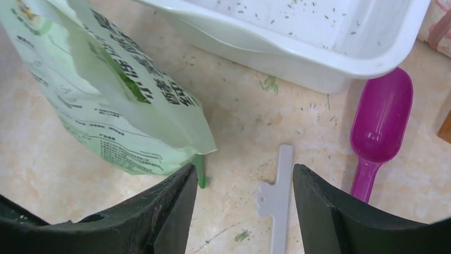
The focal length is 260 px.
Question: Say someone nudges the bag at (129, 112) straight toward the middle of the picture. Would it slide left or right?
Answer: right

Question: If the bag at (129, 112) were pushed a little toward the left edge of the frame, would it get farther from the centre?
Answer: yes

